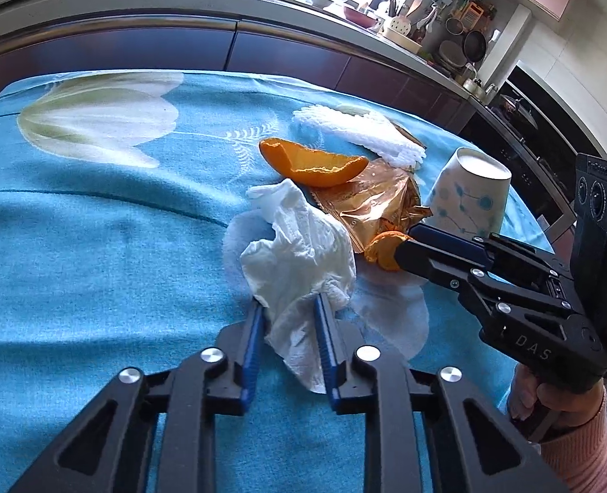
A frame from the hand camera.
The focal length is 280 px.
depth to the surface at column 147, row 422: 2.3 inches
depth at the blue flowered tablecloth @ column 85, row 234: 4.2 inches
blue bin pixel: no blue bin in view
the surface at column 269, row 155 distance to camera: 6.6 inches
depth gap the gold snack wrapper @ column 379, row 207 vs the surface at column 246, row 286: 2.2 inches
far object the surface at column 368, row 4 vs the upturned paper cup: the surface at column 368, row 4
